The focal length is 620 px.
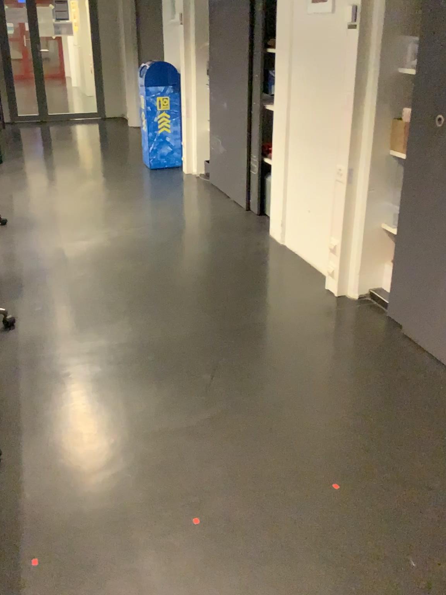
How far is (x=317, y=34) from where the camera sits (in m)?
3.49

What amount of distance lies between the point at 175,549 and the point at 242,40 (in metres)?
3.96

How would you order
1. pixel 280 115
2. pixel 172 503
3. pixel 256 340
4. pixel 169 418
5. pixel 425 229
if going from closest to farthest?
1. pixel 172 503
2. pixel 169 418
3. pixel 425 229
4. pixel 256 340
5. pixel 280 115

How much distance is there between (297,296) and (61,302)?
134cm

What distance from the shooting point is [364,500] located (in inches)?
82.0

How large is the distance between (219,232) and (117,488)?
2745 mm

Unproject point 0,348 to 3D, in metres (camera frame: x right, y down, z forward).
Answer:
(-1.07, 0.25, 2.97)

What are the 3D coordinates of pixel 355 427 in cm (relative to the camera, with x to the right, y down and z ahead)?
(51, 50, 245)

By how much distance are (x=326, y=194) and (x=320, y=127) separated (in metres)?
0.40

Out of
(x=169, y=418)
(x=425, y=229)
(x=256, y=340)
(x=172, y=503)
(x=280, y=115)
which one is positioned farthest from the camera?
(x=280, y=115)

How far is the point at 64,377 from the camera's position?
2.76 metres

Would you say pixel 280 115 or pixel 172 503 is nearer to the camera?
pixel 172 503

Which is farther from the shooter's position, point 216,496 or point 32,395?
point 32,395

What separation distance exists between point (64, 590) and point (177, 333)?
1545 millimetres

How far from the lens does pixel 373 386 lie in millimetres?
2709

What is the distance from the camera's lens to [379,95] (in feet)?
10.1

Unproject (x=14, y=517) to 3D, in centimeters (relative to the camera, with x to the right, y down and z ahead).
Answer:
(-66, 70, 199)

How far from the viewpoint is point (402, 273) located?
10.1ft

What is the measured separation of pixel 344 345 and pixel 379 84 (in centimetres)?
131

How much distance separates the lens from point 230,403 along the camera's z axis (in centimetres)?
259

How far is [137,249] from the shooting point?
13.9 ft

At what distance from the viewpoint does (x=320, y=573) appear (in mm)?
1808
